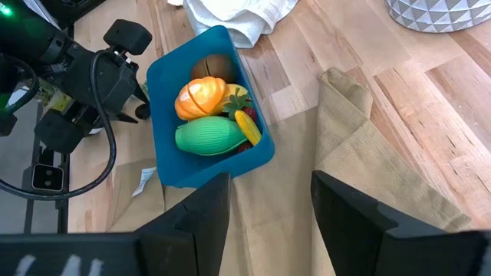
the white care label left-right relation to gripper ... Left
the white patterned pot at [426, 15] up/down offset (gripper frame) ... 3.4 inches up
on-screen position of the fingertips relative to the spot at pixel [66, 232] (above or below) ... Above
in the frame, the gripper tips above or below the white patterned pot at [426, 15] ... Below
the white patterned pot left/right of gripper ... Right
